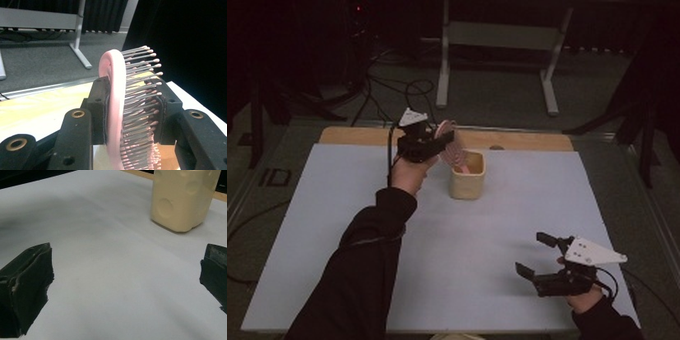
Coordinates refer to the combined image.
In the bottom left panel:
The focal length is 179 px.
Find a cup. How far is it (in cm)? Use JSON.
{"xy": [183, 194], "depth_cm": 26.1}
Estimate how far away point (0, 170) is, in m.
0.271
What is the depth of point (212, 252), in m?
0.082
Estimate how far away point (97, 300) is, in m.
0.211
